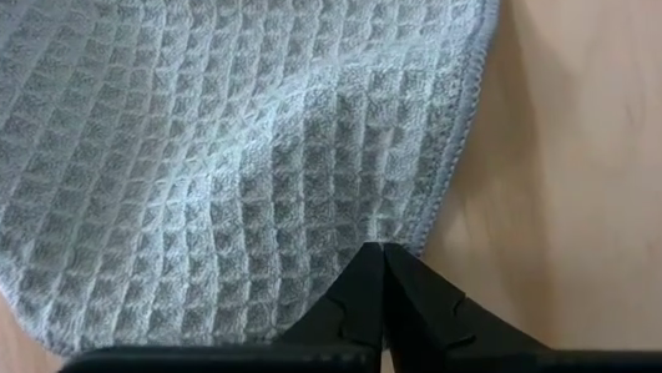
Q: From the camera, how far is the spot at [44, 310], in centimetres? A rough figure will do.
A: 10
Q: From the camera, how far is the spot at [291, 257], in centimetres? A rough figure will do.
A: 10
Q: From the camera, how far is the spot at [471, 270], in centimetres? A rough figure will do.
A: 11
